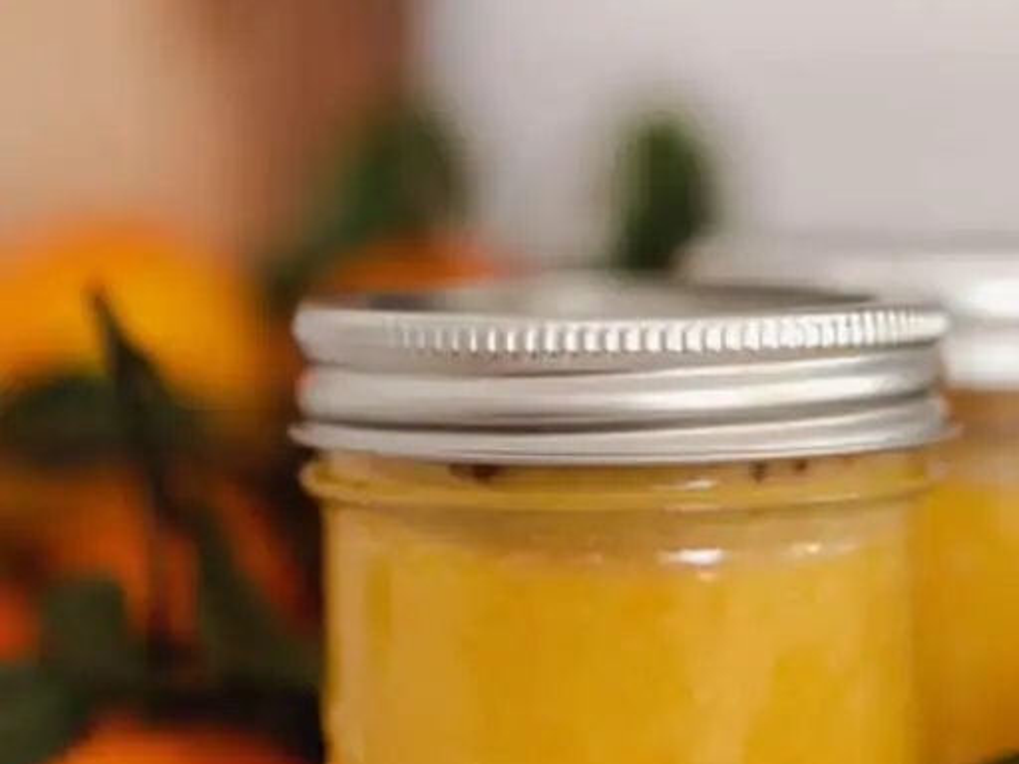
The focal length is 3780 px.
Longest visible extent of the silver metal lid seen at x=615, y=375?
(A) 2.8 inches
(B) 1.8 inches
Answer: A
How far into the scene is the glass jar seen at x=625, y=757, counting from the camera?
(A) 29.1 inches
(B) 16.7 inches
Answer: B
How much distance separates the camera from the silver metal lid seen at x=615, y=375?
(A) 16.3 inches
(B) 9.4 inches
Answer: A
